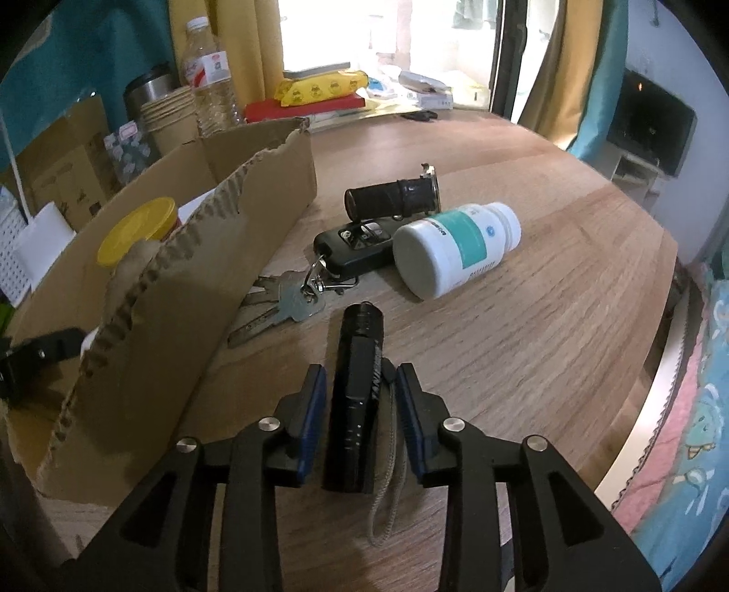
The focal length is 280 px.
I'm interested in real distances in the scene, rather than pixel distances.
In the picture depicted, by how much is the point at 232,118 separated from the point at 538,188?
426mm

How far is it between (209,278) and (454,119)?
43.9 centimetres

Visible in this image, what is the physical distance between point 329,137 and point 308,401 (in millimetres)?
337

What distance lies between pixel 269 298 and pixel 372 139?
25.7 centimetres

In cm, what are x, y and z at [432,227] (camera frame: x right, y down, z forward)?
(3.6, -3.5, 13.4)

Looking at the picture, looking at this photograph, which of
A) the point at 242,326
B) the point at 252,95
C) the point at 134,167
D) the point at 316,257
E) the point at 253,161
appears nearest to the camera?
the point at 253,161

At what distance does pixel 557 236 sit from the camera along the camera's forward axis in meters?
0.19

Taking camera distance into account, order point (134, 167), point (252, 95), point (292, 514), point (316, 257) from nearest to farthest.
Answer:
point (292, 514)
point (316, 257)
point (134, 167)
point (252, 95)

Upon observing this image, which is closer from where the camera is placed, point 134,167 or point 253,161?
point 253,161

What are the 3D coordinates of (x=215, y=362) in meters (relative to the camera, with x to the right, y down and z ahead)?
(-0.080, 0.035, 0.138)

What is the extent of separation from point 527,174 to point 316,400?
317 mm

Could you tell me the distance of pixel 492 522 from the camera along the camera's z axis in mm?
41

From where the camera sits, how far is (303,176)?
0.19 m

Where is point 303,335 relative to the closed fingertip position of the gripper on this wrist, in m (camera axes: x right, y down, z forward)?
(-0.032, -0.016, 0.019)

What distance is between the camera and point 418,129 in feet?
1.09

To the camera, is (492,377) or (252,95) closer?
(492,377)

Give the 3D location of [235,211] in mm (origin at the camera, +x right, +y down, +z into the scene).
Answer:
(-61, -43, 125)

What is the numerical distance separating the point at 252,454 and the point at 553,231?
25.8 cm

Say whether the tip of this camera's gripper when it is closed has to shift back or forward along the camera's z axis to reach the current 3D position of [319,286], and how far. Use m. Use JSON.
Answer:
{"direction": "forward", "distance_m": 0.033}

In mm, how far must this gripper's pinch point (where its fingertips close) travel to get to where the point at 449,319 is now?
59

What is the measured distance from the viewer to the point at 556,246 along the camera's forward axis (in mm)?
184

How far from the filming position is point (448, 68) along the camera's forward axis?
1650 millimetres

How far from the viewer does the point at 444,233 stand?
0.433 ft

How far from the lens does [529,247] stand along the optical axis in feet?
0.60

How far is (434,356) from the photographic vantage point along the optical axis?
138 mm

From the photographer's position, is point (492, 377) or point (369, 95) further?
point (369, 95)

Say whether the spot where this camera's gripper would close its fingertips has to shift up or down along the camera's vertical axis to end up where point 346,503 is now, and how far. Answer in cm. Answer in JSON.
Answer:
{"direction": "down", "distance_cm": 5.1}
